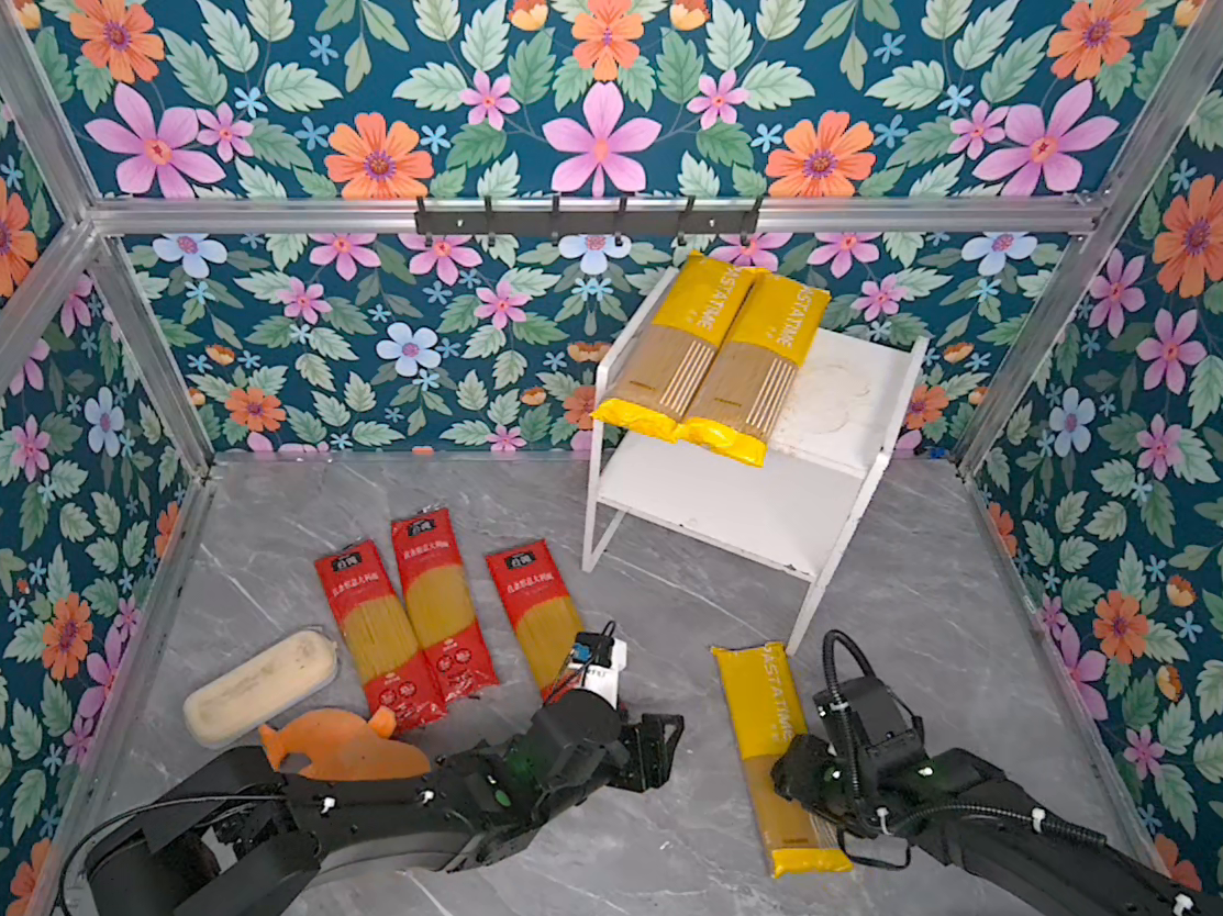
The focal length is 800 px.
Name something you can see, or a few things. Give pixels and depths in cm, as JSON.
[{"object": "black hook rail", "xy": [555, 223], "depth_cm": 92.7}, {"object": "white two-tier shelf", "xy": [827, 459], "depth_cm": 77.5}]
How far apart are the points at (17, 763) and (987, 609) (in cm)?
118.1
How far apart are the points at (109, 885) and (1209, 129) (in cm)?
117.4
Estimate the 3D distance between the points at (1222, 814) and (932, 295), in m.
0.665
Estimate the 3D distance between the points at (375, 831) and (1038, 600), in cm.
99.1
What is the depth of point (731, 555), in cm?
92.5
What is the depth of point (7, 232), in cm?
84.7
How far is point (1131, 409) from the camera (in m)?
0.935
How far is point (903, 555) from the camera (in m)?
1.117
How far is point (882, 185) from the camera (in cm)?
93.1
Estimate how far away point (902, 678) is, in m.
0.992
